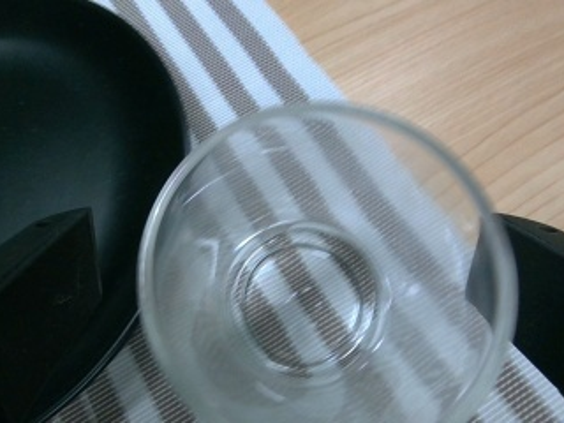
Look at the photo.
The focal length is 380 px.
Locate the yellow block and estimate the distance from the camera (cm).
not visible
Distance from the spot at 300,356 to the striped placemat at 230,60?
about 14.6 cm
